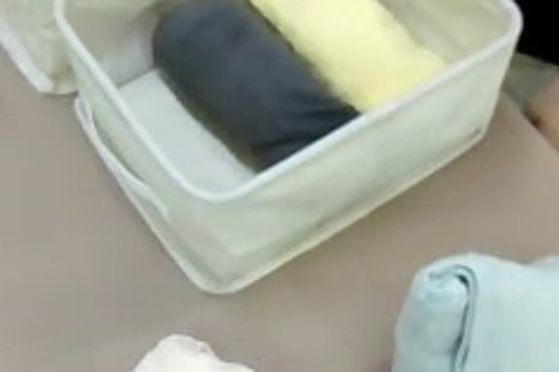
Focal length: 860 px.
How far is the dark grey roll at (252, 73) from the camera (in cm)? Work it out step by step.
Real size ≈ 8.6 cm
Opposite edges: (206, 120), (284, 41)
Size in pixels = √((284 - 206)² + (120 - 41)²) = 111 px
Distance = focal length × real size / size in pixels = 860 × 8.6 / 111 = 66.6 cm
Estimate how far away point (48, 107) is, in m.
0.707
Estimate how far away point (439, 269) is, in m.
0.418
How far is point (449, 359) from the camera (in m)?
0.467
